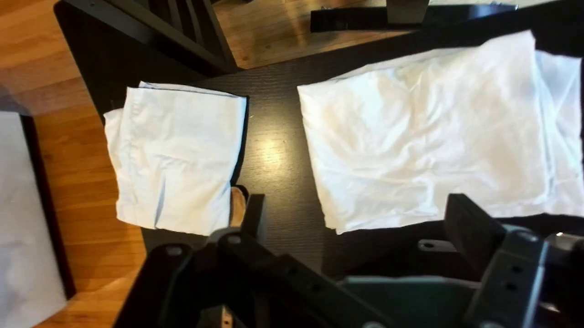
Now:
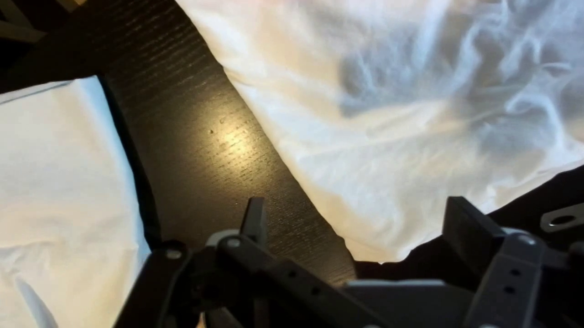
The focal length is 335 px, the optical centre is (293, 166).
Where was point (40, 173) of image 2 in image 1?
[201, 128]
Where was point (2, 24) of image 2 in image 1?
[200, 48]
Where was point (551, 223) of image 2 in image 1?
[423, 245]
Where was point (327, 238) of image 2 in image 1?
[316, 213]
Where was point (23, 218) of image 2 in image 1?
[182, 145]
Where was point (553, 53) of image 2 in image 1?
[437, 166]
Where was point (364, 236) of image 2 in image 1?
[334, 213]
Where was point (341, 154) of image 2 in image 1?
[338, 173]
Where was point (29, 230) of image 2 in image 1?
[182, 152]
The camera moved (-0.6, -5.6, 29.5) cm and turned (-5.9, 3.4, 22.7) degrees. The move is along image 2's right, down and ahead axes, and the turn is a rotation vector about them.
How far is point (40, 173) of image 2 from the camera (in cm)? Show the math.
Same point in image 1: (201, 128)
Lens distortion: small
Without the rotation = (201, 128) rotated by (5.9, -3.4, -22.7) degrees = (164, 136)
Shift in x = 164 - 40 = 124 px
Pixels from centre = 164 - 293 = -129 px
Depth = (focal length · move right - pixels from centre · move ahead) / shift = (335 · (-0.6) - (-129) · 29.5) / 124 = (-201 - (-3805.5)) / 124 = 3604.5 / 124 = 29.1 cm
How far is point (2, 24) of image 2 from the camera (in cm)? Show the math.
Same point in image 1: (200, 48)
Lens distortion: small
Without the rotation = (200, 48) rotated by (5.9, -3.4, -22.7) degrees = (127, 58)
Shift in x = 127 - 2 = 125 px
Pixels from centre = 127 - 293 = -166 px
Depth = (focal length · move right - pixels from centre · move ahead) / shift = (335 · (-0.6) - (-166) · 29.5) / 125 = (-201 - (-4897)) / 125 = 4696 / 125 = 37.6 cm
